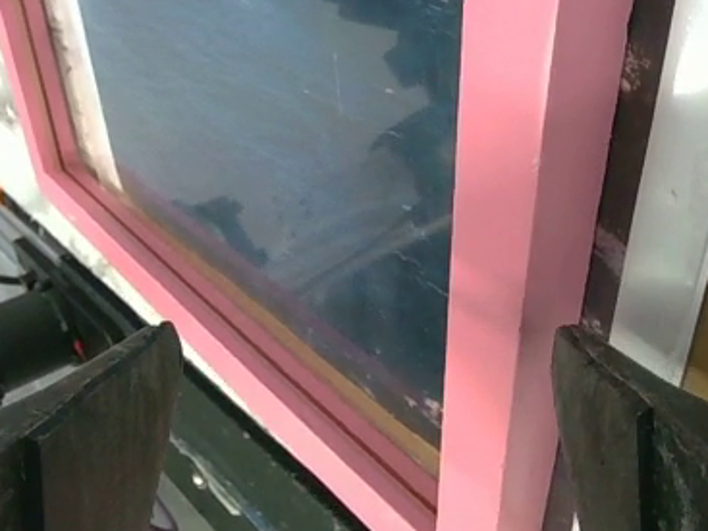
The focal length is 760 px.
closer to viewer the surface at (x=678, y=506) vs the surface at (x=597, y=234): the surface at (x=678, y=506)
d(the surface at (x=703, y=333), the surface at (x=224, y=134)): 16.9 centimeters
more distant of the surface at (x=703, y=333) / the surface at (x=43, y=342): the surface at (x=43, y=342)
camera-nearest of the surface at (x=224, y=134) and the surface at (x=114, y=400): the surface at (x=114, y=400)
